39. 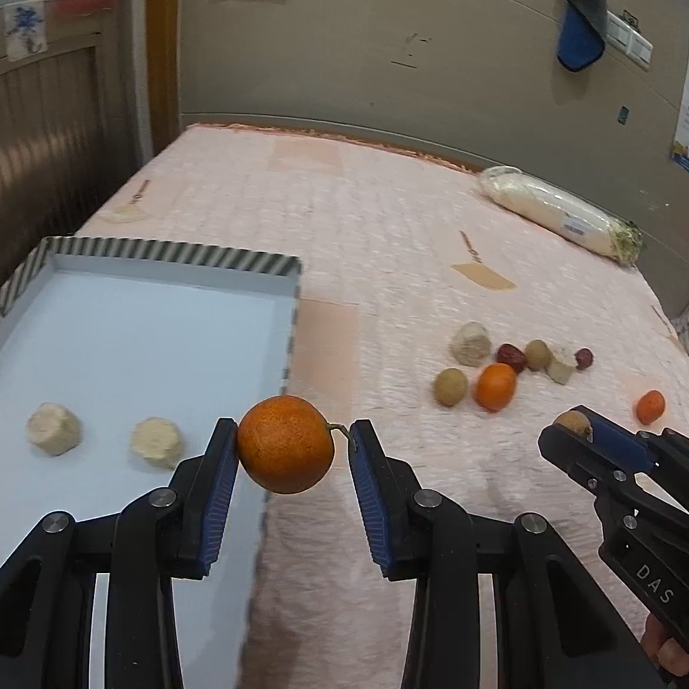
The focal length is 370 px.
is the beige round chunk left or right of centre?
left

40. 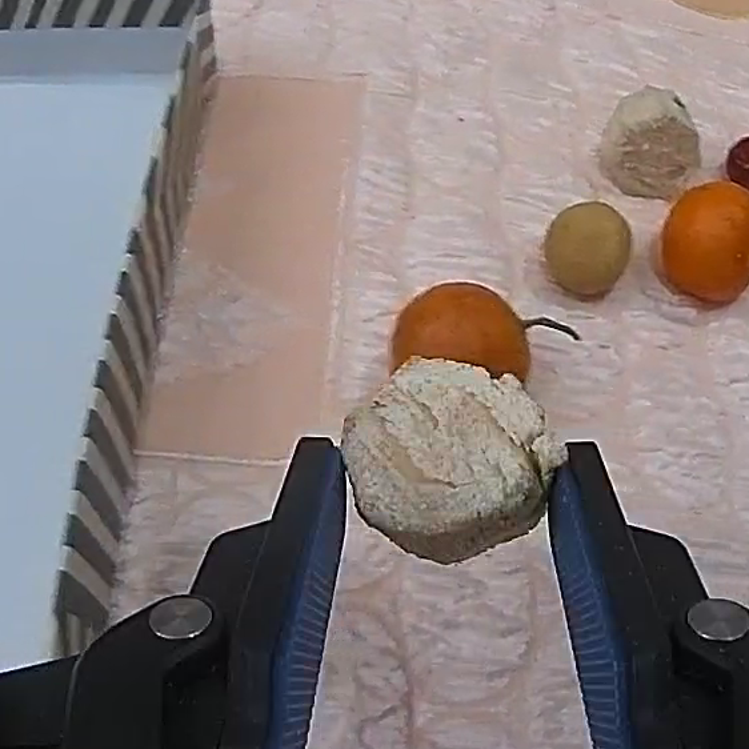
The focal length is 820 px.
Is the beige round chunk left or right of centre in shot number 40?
right

